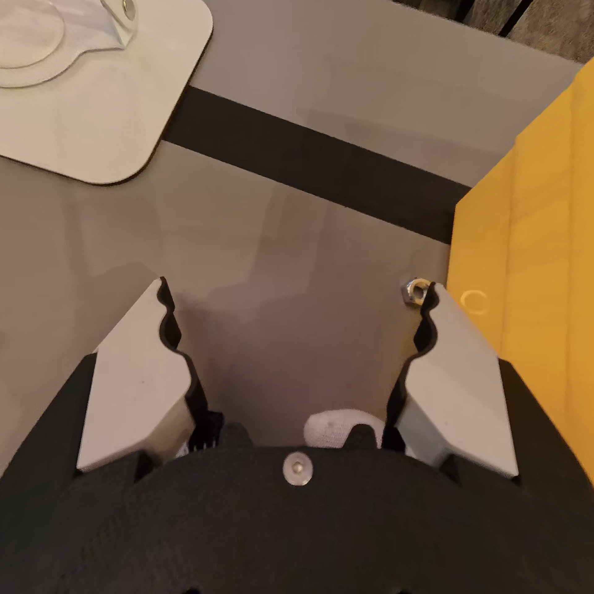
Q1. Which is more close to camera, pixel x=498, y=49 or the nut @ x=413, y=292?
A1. Going with the nut @ x=413, y=292.

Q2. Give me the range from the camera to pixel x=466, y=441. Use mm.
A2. Pixel x=466, y=441 sits about 58 millimetres away.

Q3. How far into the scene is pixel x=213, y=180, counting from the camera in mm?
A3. It's roughly 166 millimetres from the lens.

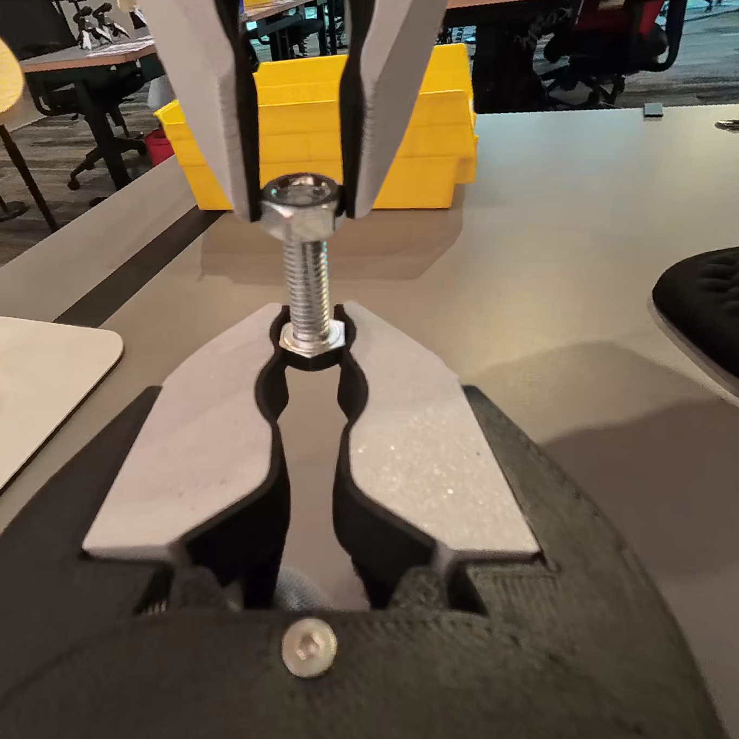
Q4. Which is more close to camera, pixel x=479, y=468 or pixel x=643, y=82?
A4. Going with pixel x=479, y=468.

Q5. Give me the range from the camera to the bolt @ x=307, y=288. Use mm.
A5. The bolt @ x=307, y=288 sits about 97 millimetres away.

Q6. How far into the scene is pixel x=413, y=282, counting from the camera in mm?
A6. It's roughly 339 millimetres from the lens.

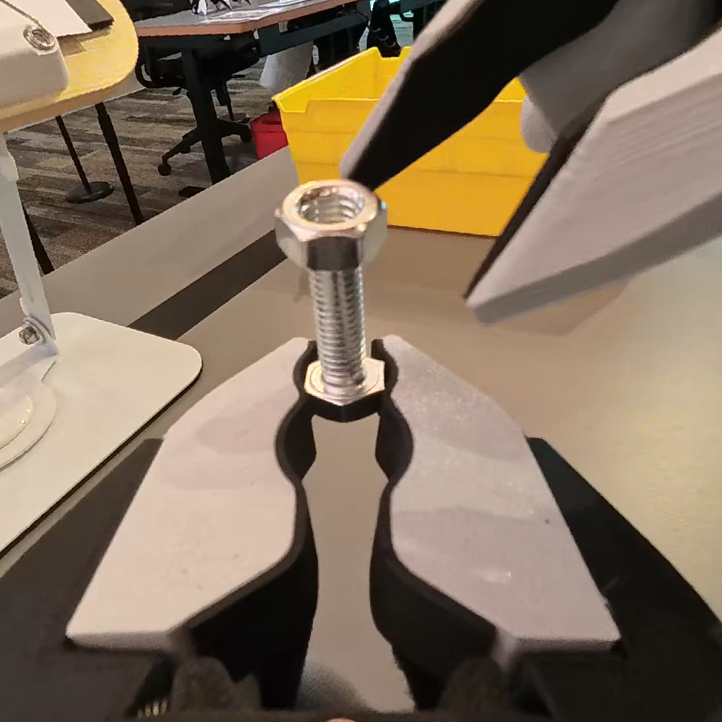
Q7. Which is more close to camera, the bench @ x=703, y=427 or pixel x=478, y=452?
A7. Going with pixel x=478, y=452.

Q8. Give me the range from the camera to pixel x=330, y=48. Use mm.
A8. Pixel x=330, y=48 sits about 3038 millimetres away.

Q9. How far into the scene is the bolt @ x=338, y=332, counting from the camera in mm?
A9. It's roughly 100 millimetres from the lens.

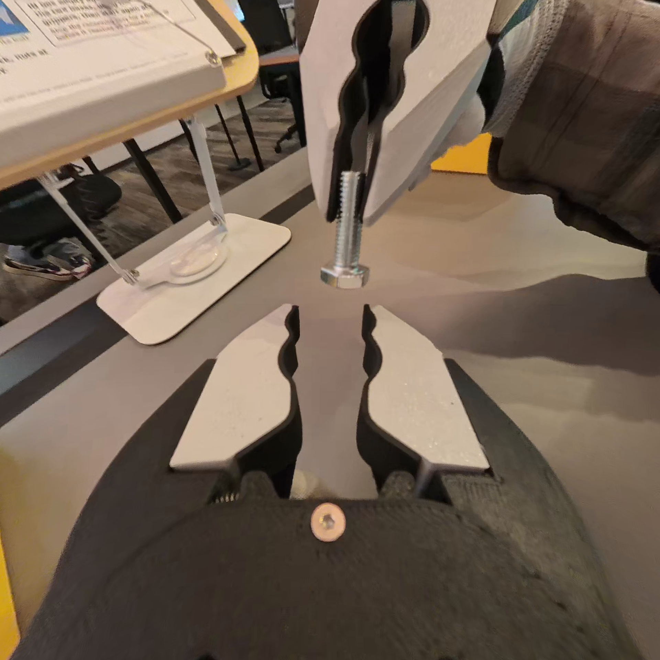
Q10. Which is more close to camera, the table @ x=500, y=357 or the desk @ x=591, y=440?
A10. Going with the desk.

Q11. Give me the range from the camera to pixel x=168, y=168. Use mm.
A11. Pixel x=168, y=168 sits about 3150 millimetres away.

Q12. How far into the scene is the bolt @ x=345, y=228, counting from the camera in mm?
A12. It's roughly 94 millimetres from the lens.

